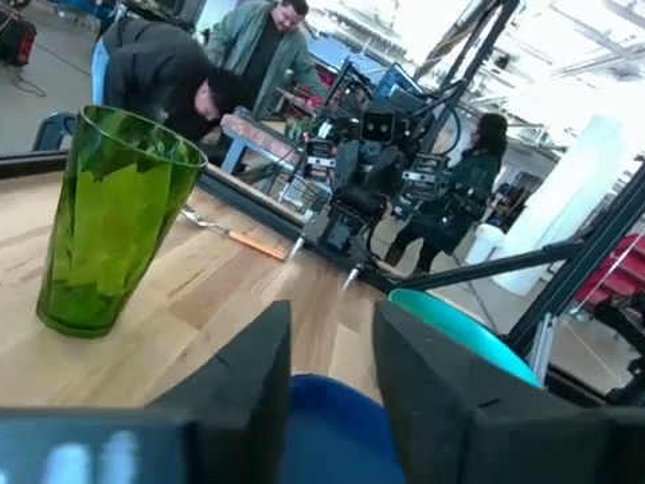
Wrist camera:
**what length is the green cup @ (135, 166)
A rough figure will do.**
Roughly 17 cm.

**Looking at the picture, what's the actual width of the green cup @ (135, 166)? A rough figure will do.**
Roughly 7 cm.

**What's the distance to the green cup @ (135, 166) from the camera position? A rough figure will do.**
Roughly 27 cm.

